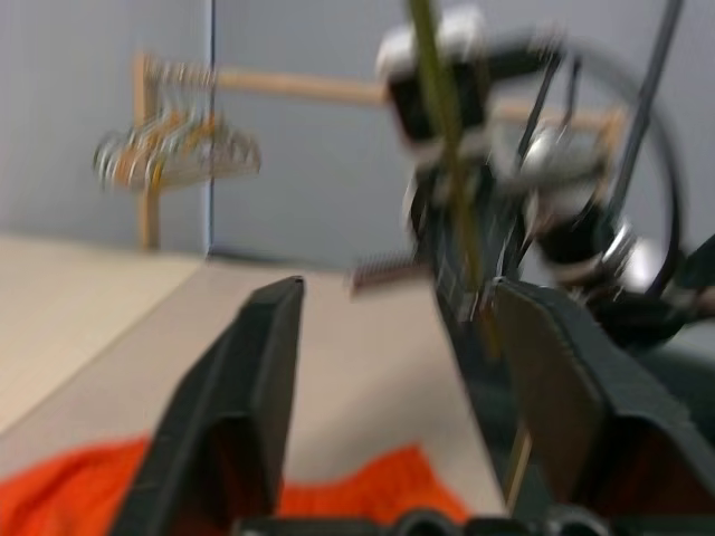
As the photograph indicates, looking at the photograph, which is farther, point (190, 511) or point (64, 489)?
point (64, 489)

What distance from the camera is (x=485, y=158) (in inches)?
7.98

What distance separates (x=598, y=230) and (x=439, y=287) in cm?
19.4

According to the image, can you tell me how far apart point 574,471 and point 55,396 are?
41.6 centimetres

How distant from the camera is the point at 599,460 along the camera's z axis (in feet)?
0.220

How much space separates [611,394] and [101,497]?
1.016ft

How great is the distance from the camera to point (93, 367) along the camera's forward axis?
40.7 cm

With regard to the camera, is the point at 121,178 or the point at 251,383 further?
the point at 121,178

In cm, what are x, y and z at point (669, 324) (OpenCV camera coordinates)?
(24.3, 4.3, 33.9)

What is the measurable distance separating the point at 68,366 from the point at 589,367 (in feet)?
1.508

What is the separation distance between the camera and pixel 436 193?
0.204 metres

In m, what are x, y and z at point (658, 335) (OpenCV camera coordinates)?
(0.242, 0.054, 0.349)

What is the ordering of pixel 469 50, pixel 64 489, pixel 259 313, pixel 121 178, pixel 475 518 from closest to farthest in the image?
1. pixel 475 518
2. pixel 259 313
3. pixel 469 50
4. pixel 64 489
5. pixel 121 178

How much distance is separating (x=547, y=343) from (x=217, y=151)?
2.458 feet

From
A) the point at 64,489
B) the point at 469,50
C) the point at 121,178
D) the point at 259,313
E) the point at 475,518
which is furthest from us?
the point at 121,178

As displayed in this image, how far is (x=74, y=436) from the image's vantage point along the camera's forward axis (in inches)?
12.79

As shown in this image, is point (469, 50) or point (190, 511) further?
point (469, 50)

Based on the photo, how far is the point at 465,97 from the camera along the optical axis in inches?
7.46

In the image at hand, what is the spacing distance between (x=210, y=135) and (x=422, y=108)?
2.121ft

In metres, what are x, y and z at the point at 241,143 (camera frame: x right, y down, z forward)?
(-0.207, -0.227, 0.795)

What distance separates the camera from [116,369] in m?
0.409

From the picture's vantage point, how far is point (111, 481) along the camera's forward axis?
28.0 centimetres

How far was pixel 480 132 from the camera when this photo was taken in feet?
0.630
